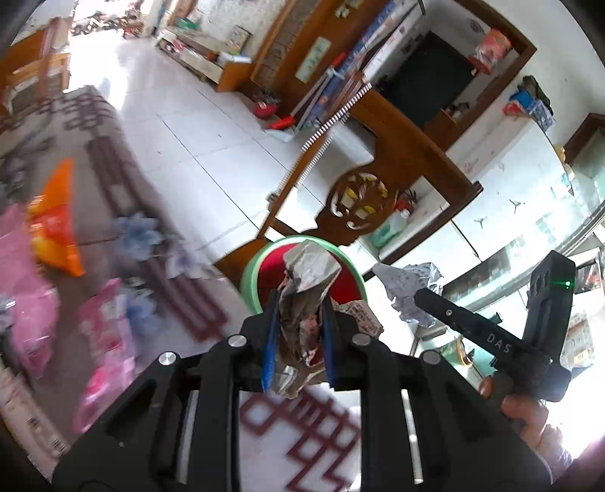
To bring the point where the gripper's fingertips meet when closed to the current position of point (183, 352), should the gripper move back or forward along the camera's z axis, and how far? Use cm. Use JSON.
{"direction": "forward", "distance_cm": 5.3}

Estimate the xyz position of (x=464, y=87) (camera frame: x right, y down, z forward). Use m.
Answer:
(2.511, -2.287, 2.334)

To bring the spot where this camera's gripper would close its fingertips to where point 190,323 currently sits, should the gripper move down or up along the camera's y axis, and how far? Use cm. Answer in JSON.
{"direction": "down", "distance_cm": 5.2}

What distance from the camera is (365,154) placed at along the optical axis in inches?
106.37

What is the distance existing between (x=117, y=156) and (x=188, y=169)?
3.766 feet

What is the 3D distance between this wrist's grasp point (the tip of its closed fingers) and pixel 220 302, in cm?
13.7

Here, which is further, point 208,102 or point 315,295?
point 208,102

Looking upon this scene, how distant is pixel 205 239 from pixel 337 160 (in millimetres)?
1607

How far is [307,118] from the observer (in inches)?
81.50

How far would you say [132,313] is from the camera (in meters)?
0.176

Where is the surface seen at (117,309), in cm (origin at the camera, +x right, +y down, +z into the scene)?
(-15.3, 6.0, 14.2)

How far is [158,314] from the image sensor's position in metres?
0.191

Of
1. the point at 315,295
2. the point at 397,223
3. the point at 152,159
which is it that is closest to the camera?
the point at 315,295

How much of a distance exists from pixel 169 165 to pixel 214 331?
1.347 metres

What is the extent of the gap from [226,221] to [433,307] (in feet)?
3.867

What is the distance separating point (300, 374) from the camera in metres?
0.099

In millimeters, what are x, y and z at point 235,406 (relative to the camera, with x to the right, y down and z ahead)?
(-19, 48, 52)

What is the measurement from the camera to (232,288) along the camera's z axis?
0.871 feet

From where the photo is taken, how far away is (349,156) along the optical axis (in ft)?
7.918

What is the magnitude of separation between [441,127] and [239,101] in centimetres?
230.2

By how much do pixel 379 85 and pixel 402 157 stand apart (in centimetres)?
329.1

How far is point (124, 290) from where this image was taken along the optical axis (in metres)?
0.183

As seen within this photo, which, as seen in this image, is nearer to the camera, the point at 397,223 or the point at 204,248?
the point at 204,248

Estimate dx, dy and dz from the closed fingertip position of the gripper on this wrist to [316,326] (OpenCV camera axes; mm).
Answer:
(7, 6, -29)

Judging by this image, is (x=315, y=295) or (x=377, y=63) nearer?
(x=315, y=295)

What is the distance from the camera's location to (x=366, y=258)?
1.614 m

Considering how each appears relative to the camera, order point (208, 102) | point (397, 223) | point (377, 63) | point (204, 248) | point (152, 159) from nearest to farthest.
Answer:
point (204, 248) < point (152, 159) < point (397, 223) < point (208, 102) < point (377, 63)
